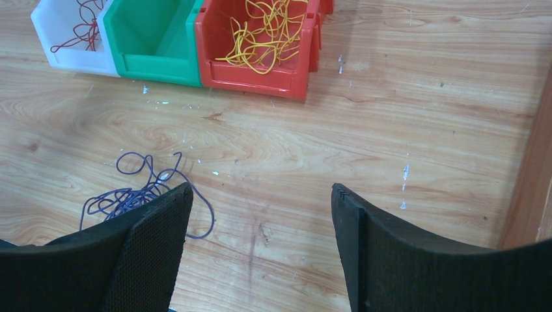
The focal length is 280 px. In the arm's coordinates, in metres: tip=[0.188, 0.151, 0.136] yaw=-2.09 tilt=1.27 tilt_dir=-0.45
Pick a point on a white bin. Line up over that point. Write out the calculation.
White bin: at (54, 16)
Where the gripper would land: (295, 226)
Gap right in the image ≈ -0.307 m
Gap up in the image ≈ 0.271 m
Image right, in the arm's axes = (cos(yaw), sin(yaw)) = (cos(-2.09), sin(-2.09)) = (-0.496, -0.868)
Image up, in the arm's axes = (-sin(yaw), cos(yaw)) = (0.868, -0.496)
Move = gap right × image right + gap up × image up = -0.307 × (-0.496, -0.868) + 0.271 × (0.868, -0.496) = (0.388, 0.132) m
New position = tip + move = (0.188, 0.151) + (0.388, 0.132) = (0.576, 0.283) m
Distance to move = √(0.388² + 0.132²) = 0.410 m
Lined up already (within 0.02 m)? 0.410 ≥ 0.02, so no
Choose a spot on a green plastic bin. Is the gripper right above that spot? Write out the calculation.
Green plastic bin: at (150, 32)
Where the gripper would land: (295, 226)
Gap right in the image ≈ -0.186 m
Gap up in the image ≈ 0.257 m
Image right, in the arm's axes = (cos(yaw), sin(yaw)) = (cos(-2.09), sin(-2.09)) = (-0.496, -0.868)
Image up, in the arm's axes = (-sin(yaw), cos(yaw)) = (0.868, -0.496)
Move = gap right × image right + gap up × image up = -0.186 × (-0.496, -0.868) + 0.257 × (0.868, -0.496) = (0.315, 0.034) m
New position = tip + move = (0.188, 0.151) + (0.315, 0.034) = (0.503, 0.185) m
Distance to move = √(0.315² + 0.034²) = 0.317 m
Lined up (within 0.02 m)? 0.317 ≥ 0.02, so no
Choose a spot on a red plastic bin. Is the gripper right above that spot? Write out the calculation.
Red plastic bin: at (282, 82)
Where the gripper would land: (295, 226)
Gap right in the image ≈ -0.004 m
Gap up in the image ≈ 0.136 m
Image right, in the arm's axes = (cos(yaw), sin(yaw)) = (cos(-2.09), sin(-2.09)) = (-0.496, -0.868)
Image up, in the arm's axes = (-sin(yaw), cos(yaw)) = (0.868, -0.496)
Move = gap right × image right + gap up × image up = -0.004 × (-0.496, -0.868) + 0.136 × (0.868, -0.496) = (0.120, -0.064) m
New position = tip + move = (0.188, 0.151) + (0.120, -0.064) = (0.308, 0.087) m
Distance to move = √(0.120² + (-0.064)²) = 0.136 m
Lined up (within 0.02 m)? 0.136 ≥ 0.02, so no
